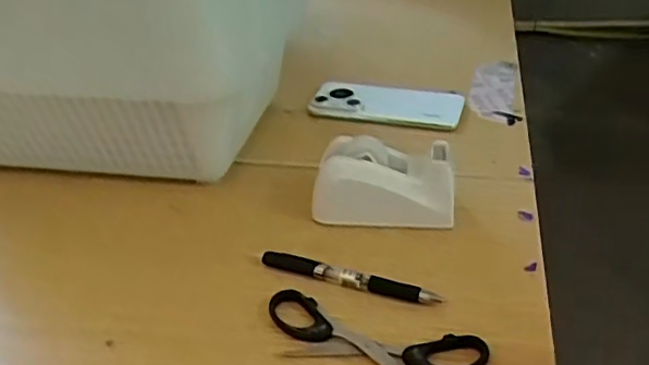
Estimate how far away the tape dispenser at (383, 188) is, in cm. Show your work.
Edge pixels: (314, 182), (455, 188)
Physical size parallel to the image plane ≈ 11.2 cm
Size in pixels = sqrt((455 - 314)^2 + (188 - 182)^2) = 141 px
Focal length ≈ 620 px
Distance from the camera = focal length * physical size / size in pixels = 620 * 11.2 / 141 = 49.2 cm
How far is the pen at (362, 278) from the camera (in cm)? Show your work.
Edge pixels: (262, 256), (442, 301)
Physical size parallel to the image plane ≈ 13.5 cm
Size in pixels = sqrt((442 - 262)^2 + (301 - 256)^2) = 186 px
Distance from the camera = focal length * physical size / size in pixels = 620 * 13.5 / 186 = 45.0 cm
